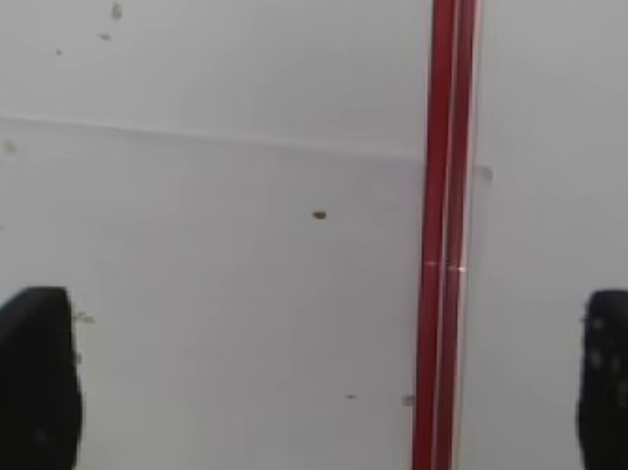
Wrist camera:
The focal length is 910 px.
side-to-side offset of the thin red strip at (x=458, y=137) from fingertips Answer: Looks like 3.3 cm right.
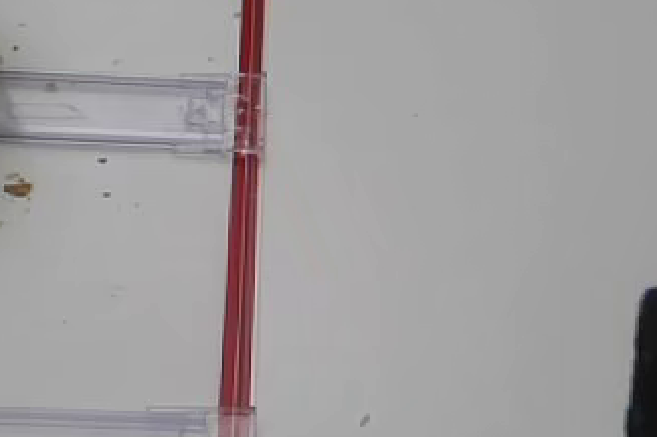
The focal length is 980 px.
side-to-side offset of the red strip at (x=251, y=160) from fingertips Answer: Looks like 1.5 cm left.
